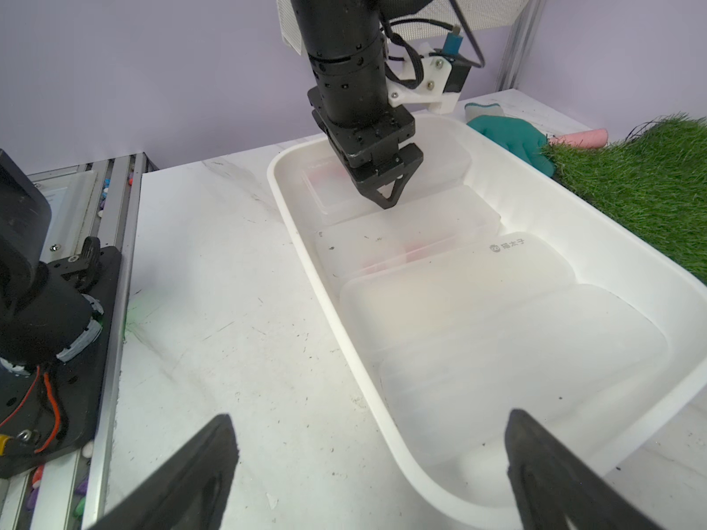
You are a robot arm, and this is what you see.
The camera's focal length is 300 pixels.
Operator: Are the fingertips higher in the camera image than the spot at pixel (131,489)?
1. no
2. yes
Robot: 2.
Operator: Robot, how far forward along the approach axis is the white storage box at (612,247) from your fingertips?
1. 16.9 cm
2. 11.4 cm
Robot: 1.
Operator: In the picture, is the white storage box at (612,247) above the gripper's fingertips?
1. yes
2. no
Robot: 1.
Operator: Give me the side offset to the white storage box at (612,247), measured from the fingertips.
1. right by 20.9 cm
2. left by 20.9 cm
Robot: 1.
